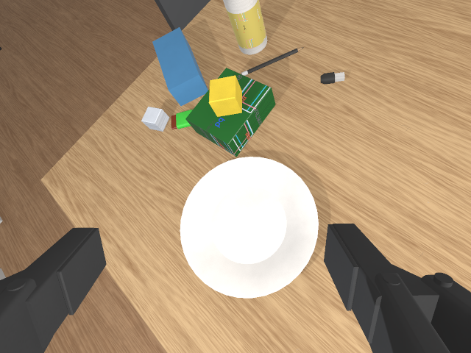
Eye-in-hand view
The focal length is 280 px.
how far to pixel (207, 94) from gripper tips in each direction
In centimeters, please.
left: 3.7; up: 3.1; forward: 38.1
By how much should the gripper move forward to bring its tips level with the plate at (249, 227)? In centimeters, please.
25.6
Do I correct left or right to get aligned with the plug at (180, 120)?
left
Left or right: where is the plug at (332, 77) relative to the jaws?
right
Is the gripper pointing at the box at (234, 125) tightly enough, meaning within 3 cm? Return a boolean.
true
